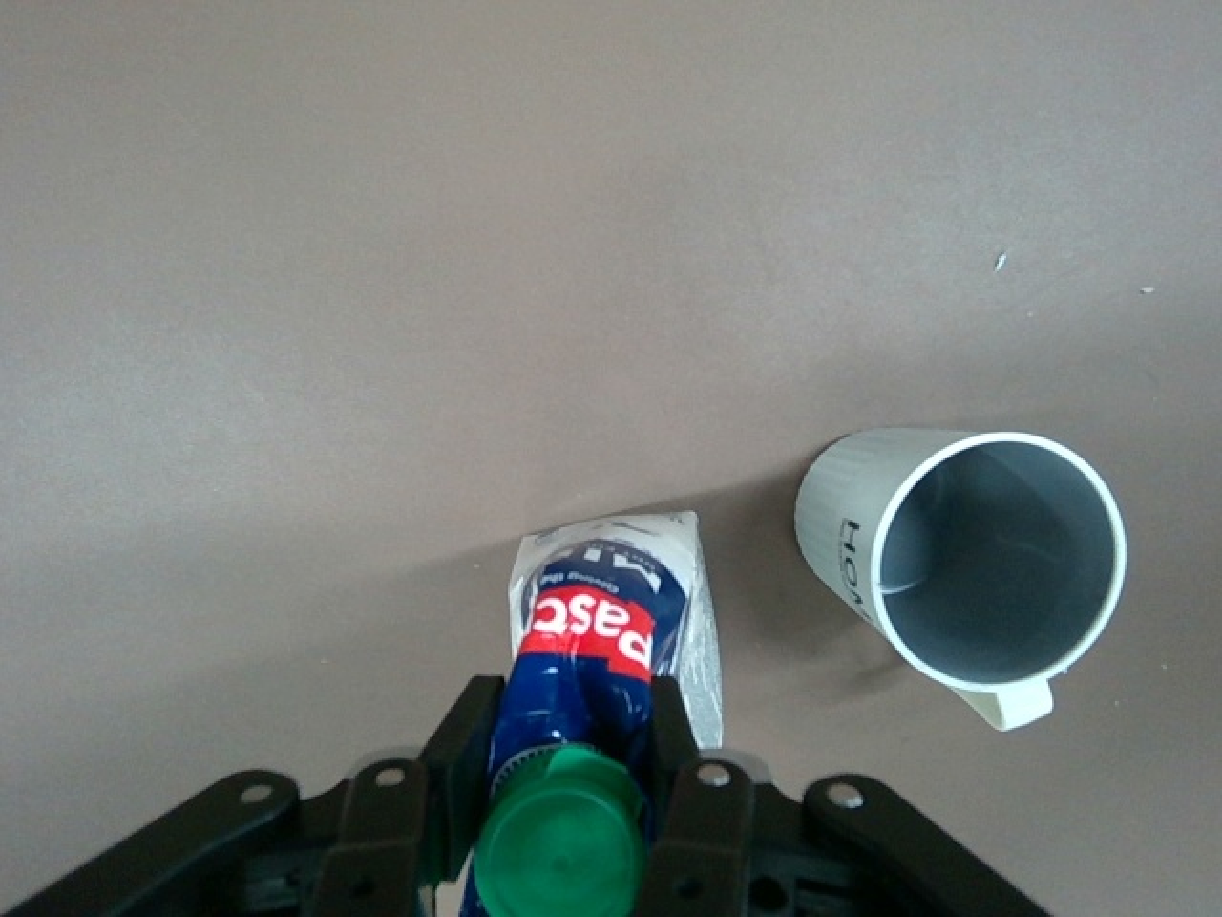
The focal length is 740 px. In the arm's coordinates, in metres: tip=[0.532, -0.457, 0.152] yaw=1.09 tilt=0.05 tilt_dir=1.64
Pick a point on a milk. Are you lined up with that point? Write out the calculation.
Milk: at (608, 631)
Spot straight below the gripper: (570, 746)
Error right in the image ≈ 0.009 m
Error up in the image ≈ 0.025 m
Image right, in the arm's axes = (cos(yaw), sin(yaw)) = (cos(1.09), sin(1.09)) = (0.462, 0.887)
Image up, in the arm's axes = (-sin(yaw), cos(yaw)) = (-0.887, 0.462)
Move = error right * image right + error up * image up = 0.009 * (0.462, 0.887) + 0.025 * (-0.887, 0.462) = (-0.018, 0.020) m
Goal = tip + move = (0.532, -0.457) + (-0.018, 0.020) = (0.514, -0.437) m
Length of the move = sqrt((-0.018)^2 + 0.020^2) = 0.027 m
Lined up (within 0.02 m)? 0.027 >= 0.02, so no
